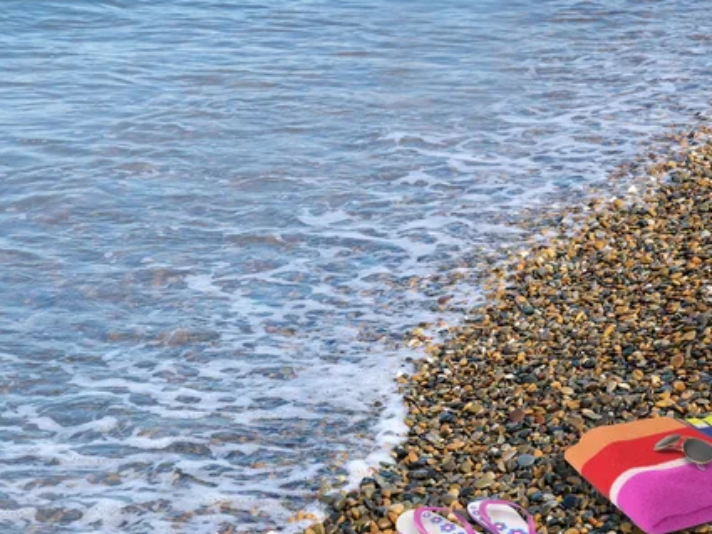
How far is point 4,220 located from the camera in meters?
7.67

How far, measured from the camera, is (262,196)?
8102mm

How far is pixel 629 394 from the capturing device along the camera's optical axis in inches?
198

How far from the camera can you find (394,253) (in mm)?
7165

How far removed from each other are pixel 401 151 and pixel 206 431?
4265 millimetres

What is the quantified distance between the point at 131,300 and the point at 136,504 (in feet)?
6.92

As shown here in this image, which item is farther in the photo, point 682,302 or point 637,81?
point 637,81

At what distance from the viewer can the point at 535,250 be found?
6.95 meters

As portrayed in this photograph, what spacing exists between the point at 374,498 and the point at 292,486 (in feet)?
1.36

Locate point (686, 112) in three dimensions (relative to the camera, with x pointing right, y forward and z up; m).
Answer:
(2.85, 9.62, 1.33)

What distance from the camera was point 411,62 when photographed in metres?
11.5

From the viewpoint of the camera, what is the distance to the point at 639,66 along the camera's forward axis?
11.3m

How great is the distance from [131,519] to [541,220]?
392cm

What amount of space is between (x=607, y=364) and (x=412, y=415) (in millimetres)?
972

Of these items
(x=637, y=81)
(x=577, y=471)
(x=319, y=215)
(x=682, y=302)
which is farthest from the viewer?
(x=637, y=81)

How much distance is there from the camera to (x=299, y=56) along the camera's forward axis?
11.7 metres

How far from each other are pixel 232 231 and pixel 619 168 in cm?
300

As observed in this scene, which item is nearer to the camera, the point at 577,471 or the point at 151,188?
the point at 577,471

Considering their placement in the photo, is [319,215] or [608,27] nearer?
[319,215]

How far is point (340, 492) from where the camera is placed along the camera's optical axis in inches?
180

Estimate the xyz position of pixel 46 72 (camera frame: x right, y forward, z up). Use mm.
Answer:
(-3149, 11109, 1975)

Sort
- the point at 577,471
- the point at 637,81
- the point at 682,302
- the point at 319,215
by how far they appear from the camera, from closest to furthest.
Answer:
the point at 577,471
the point at 682,302
the point at 319,215
the point at 637,81

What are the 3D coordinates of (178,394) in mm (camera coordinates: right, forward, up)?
(-900, 5552, -645)
